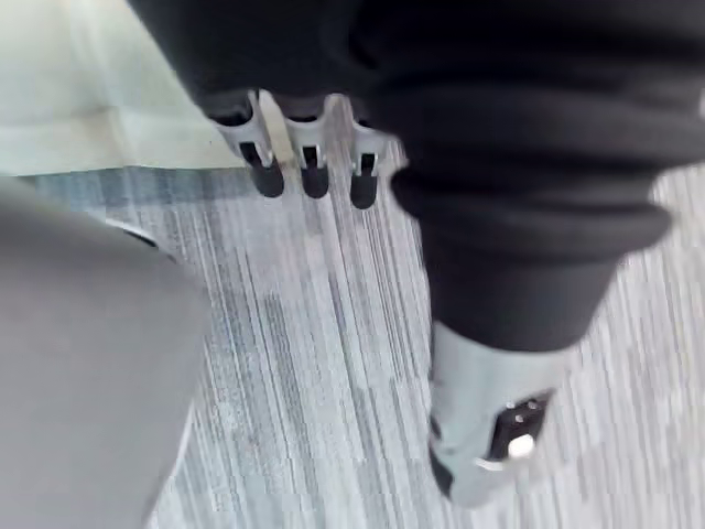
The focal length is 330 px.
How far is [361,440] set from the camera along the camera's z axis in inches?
22.95

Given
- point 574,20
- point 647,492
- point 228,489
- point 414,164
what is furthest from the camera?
point 647,492

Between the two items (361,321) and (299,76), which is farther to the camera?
(361,321)

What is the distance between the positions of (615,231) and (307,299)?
51.0cm

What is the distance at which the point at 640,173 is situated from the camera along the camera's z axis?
2.82 inches

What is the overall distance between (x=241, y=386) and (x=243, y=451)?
9.7cm

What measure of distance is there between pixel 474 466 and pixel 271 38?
0.473 feet

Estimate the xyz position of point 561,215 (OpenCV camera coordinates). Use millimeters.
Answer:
(45, -13, 75)

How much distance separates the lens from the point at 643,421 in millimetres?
870

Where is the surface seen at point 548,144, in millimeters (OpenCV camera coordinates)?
(40, -28, 72)

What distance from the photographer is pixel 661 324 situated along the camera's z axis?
915 mm

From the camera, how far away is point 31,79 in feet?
1.05

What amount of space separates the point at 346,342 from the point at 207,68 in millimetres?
510

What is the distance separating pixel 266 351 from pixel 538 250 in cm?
50.7

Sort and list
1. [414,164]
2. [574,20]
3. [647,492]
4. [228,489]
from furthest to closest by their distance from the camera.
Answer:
[647,492] → [228,489] → [414,164] → [574,20]

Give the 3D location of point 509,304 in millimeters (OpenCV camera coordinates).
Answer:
(39, 8, 88)

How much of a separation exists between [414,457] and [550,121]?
667 mm

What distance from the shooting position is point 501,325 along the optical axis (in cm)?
9.2

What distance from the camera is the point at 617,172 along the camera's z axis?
0.236ft

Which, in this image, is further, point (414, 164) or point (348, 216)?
point (348, 216)

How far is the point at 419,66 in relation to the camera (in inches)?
3.01

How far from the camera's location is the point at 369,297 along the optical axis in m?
0.60
